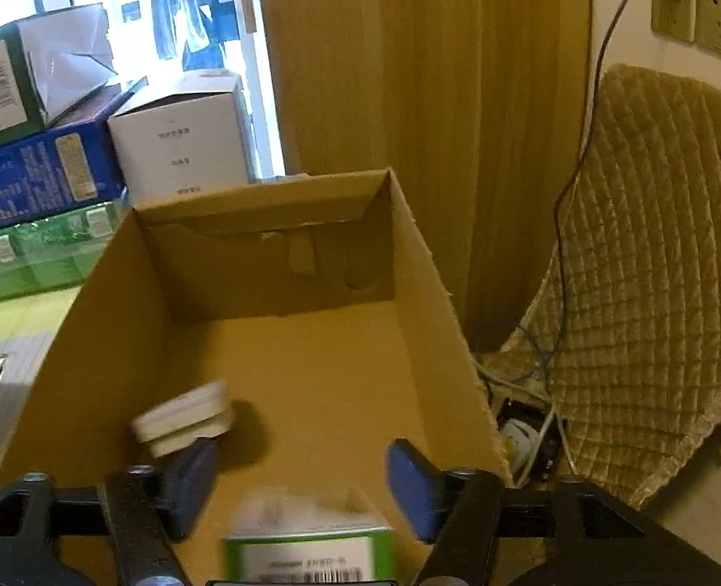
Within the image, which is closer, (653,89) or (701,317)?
(701,317)

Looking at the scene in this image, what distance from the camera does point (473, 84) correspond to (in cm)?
66.4

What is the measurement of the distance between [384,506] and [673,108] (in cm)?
54.9

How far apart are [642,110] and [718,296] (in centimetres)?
25.2

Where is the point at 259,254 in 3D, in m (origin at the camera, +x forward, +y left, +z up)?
(0.396, 0.083, 0.032)

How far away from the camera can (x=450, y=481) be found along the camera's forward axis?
0.322ft

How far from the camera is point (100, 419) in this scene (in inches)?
10.43

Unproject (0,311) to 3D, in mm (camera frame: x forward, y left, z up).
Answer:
(472, 432, -15)

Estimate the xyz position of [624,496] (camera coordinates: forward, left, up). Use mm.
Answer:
(559, -375, -268)

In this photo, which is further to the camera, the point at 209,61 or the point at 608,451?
the point at 209,61

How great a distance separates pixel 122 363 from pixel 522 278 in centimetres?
77.3

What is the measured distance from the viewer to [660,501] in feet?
2.024

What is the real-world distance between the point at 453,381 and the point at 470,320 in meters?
0.727

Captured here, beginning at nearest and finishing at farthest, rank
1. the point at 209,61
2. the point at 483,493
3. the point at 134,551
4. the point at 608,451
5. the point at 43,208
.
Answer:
the point at 134,551, the point at 483,493, the point at 43,208, the point at 608,451, the point at 209,61

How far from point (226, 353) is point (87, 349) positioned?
147 mm

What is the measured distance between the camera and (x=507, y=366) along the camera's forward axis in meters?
0.822

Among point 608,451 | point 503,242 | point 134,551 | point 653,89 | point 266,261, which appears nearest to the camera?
point 134,551

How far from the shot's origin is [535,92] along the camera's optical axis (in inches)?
27.12

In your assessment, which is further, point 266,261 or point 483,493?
point 266,261

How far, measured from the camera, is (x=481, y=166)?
29.48 inches

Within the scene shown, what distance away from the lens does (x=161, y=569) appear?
5.6 centimetres

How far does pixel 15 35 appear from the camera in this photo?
328 millimetres

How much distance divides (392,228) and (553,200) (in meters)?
0.546
